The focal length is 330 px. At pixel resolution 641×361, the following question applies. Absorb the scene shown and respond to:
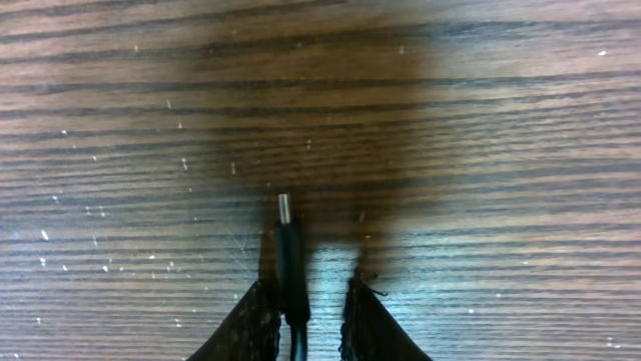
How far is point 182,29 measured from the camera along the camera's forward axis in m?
0.073

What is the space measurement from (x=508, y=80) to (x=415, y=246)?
0.047 m

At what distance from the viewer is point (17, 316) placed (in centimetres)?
11.3

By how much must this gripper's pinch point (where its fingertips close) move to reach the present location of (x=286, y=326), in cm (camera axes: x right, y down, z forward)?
(-1.0, 1.3, 0.9)

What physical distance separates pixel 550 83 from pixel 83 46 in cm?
10.8

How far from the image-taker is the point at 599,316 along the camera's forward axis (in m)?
0.095

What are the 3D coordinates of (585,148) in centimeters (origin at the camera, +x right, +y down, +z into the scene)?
(6.4, -0.7, 7.7)

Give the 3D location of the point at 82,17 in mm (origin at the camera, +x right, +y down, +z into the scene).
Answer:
(-54, -37, 74)

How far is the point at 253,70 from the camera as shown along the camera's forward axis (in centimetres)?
7.5

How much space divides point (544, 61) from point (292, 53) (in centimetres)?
5.5

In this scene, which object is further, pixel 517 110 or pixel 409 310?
pixel 409 310

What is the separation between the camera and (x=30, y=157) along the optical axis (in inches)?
3.50

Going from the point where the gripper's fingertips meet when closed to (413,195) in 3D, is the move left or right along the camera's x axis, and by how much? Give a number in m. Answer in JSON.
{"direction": "right", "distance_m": 0.025}

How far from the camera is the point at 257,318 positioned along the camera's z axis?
2.70 inches

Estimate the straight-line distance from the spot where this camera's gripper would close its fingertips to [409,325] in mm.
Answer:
32

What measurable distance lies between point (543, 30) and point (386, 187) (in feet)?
0.156

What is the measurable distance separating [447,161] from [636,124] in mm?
42

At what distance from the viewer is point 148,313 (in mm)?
108

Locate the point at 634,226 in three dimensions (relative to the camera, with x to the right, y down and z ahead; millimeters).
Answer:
(82, 12, 83)

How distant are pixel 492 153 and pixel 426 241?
2.8 centimetres

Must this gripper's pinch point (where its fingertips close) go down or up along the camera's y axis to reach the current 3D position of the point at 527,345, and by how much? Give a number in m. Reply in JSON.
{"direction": "down", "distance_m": 0.018}

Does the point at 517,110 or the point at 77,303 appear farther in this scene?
the point at 77,303

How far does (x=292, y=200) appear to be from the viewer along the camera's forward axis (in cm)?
8.8

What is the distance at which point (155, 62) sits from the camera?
0.251ft

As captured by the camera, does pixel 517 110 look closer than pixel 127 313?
Yes
